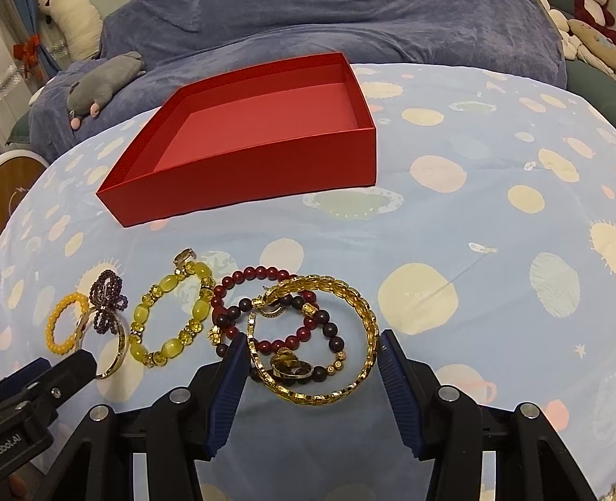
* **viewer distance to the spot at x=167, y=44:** 1.053 m
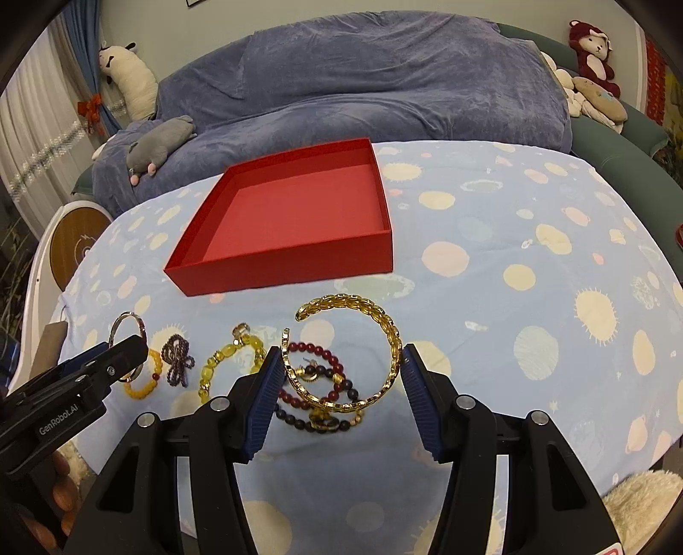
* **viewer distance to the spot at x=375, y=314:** 0.138 m
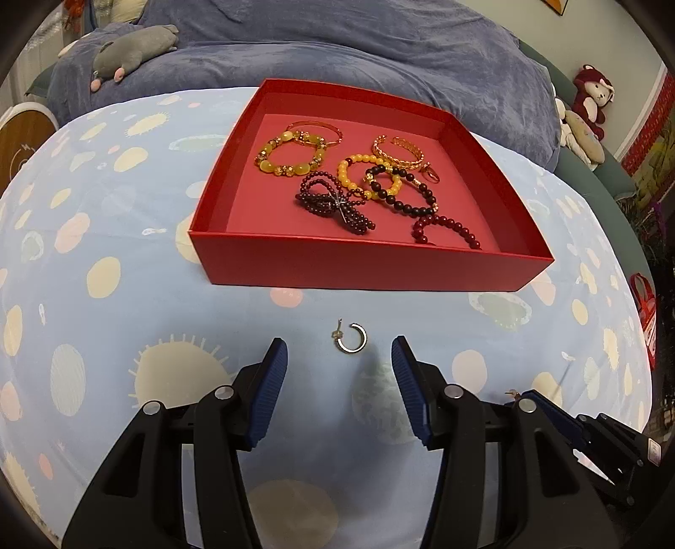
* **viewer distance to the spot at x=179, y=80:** 0.531 m
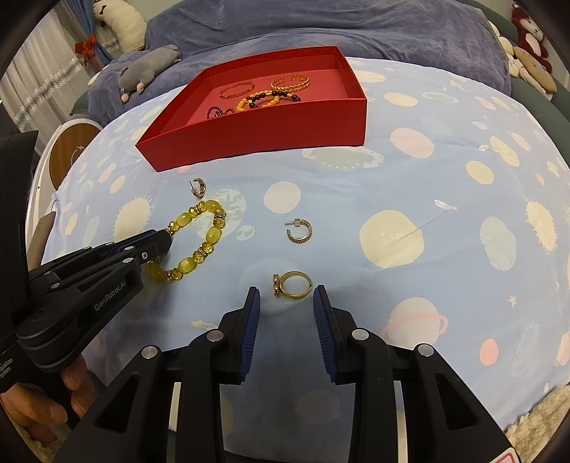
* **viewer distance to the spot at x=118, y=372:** 0.121 m
